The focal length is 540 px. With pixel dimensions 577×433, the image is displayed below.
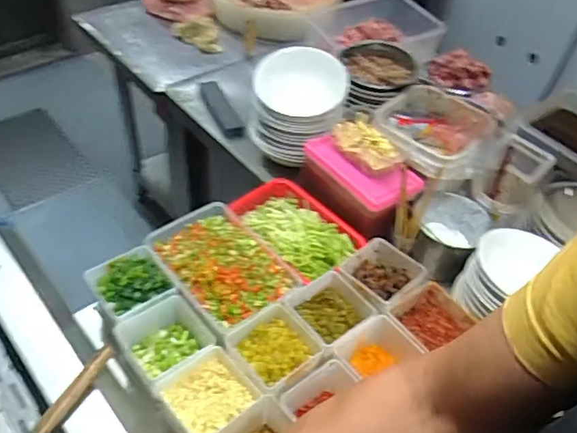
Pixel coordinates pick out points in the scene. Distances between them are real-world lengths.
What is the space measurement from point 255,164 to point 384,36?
2.101ft

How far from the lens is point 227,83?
1.45 metres

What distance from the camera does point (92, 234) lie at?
2192 mm

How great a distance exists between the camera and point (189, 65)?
1.55m

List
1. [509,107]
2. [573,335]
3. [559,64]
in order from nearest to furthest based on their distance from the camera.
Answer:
1. [573,335]
2. [509,107]
3. [559,64]

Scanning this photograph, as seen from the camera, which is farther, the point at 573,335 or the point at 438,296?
the point at 438,296

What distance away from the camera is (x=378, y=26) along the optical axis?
1627 mm

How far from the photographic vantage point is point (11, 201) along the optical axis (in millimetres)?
2061

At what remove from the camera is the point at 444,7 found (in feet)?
8.26

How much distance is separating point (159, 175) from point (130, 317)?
1.32 meters

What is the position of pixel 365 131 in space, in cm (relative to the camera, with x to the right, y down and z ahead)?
(15.1, -16.4, 106.5)

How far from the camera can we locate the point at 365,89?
1.18 m

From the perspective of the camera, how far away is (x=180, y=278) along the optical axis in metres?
0.89

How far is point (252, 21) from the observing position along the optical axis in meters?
1.66

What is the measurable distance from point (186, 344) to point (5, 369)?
0.28 meters

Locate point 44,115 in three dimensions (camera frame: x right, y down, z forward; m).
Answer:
(-1.116, -0.460, 2.511)

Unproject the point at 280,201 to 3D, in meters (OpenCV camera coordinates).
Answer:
(-0.015, -0.028, 1.087)

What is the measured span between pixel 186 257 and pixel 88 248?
4.607ft

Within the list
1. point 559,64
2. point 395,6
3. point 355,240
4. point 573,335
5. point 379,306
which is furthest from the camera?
point 559,64

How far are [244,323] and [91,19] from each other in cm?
119.6

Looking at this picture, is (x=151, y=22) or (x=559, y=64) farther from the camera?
(x=559, y=64)

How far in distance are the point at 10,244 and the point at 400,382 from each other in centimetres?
80.3
